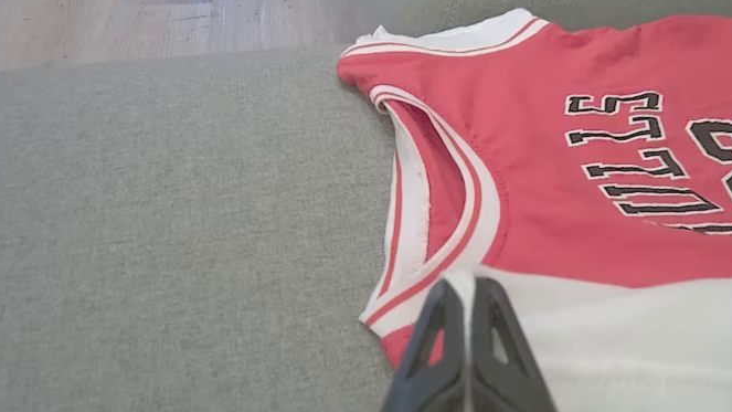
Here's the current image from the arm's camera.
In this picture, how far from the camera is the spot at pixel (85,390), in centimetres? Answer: 21.5
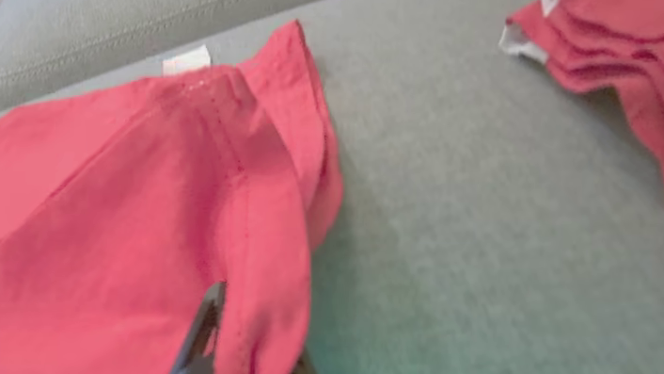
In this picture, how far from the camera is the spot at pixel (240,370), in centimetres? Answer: 7.4
